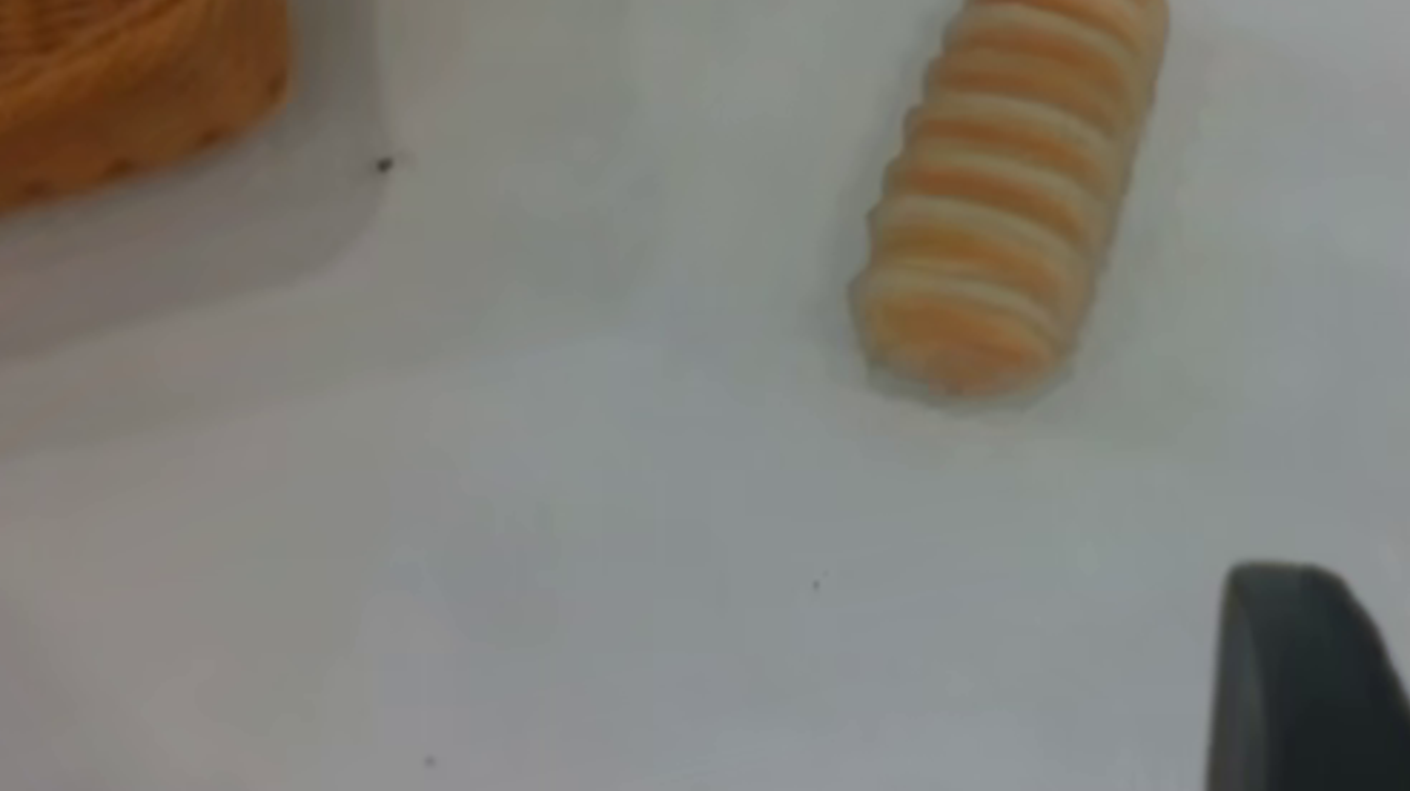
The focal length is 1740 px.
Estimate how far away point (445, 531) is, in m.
0.461
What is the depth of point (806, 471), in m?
0.469
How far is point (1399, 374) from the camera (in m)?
0.483
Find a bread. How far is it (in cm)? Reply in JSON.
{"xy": [1004, 181], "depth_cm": 46.4}
